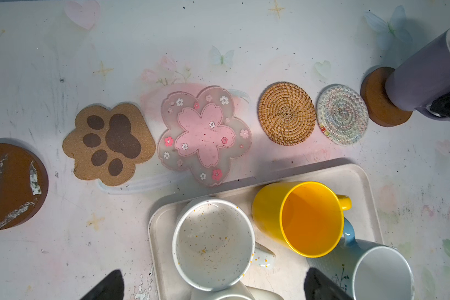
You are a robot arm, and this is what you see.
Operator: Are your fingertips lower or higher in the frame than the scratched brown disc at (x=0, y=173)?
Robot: The fingertips are lower in the frame.
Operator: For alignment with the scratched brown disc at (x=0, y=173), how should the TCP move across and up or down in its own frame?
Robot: Shift 28.6cm to the left and 3.3cm down.
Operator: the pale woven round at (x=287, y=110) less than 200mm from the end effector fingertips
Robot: no
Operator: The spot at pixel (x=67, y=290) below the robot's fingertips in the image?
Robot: Yes.
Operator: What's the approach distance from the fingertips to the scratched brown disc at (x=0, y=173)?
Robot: Something like 15.4cm.
